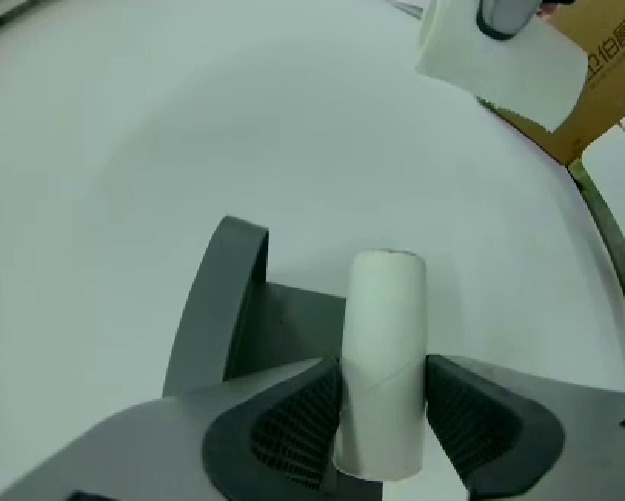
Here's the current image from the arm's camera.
Can the camera see the single dark grey holder right now?
Answer: yes
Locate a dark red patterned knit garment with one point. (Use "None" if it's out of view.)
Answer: None
